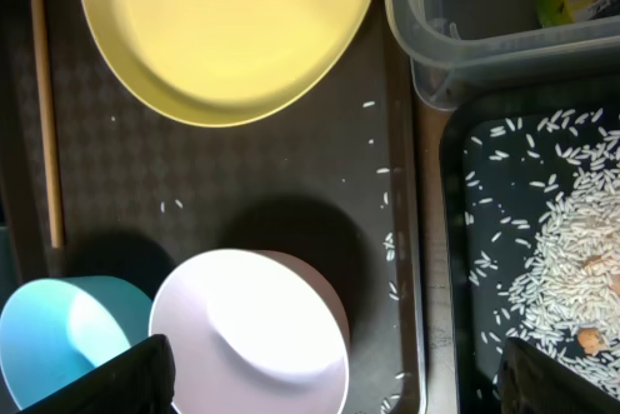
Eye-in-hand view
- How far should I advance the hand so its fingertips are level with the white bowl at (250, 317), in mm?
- 141 mm
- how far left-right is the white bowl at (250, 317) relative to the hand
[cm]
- 5.3 cm to the left
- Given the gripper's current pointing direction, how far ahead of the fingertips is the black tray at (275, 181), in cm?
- 16.0 cm
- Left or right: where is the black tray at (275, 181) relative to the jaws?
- Left
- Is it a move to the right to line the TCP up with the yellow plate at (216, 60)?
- No
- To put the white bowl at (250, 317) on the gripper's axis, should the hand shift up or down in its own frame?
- Down
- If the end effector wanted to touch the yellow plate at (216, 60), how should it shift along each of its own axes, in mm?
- 69 mm to the left / 59 mm up / 187 mm forward
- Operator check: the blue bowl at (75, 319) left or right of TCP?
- Left
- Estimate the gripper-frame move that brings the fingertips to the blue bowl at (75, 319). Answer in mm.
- 192 mm to the left / 119 mm down / 170 mm forward
